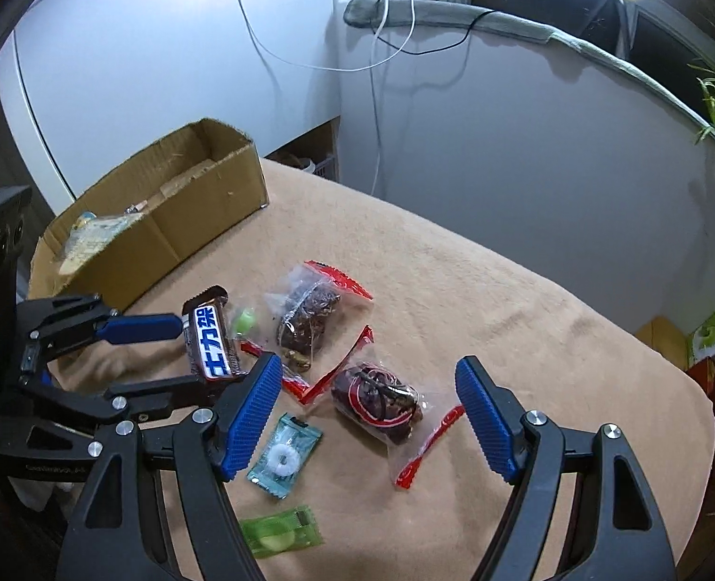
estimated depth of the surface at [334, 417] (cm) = 14.9
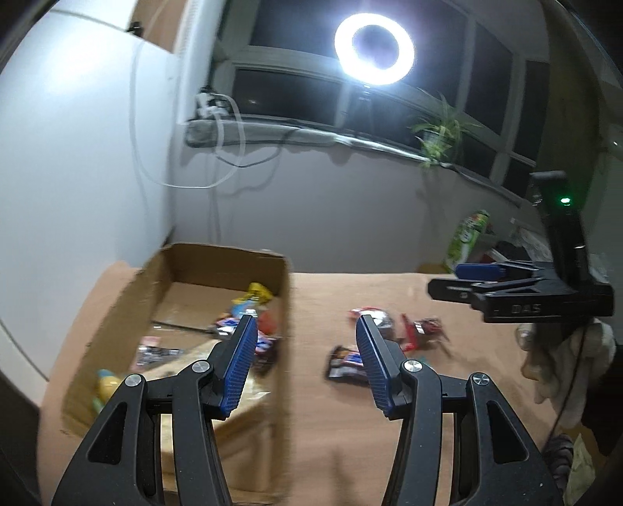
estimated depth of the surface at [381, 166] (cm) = 69.2
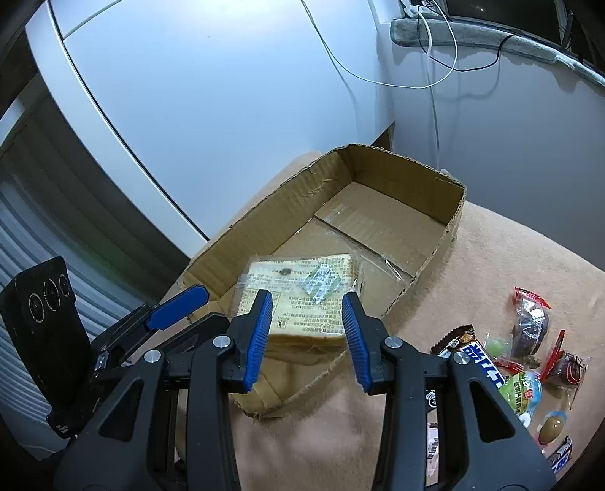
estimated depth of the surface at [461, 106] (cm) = 41.3
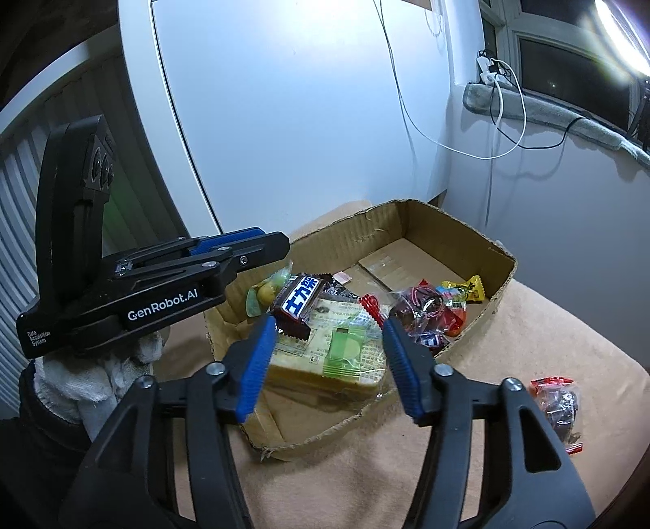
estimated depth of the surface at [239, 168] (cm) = 29.1
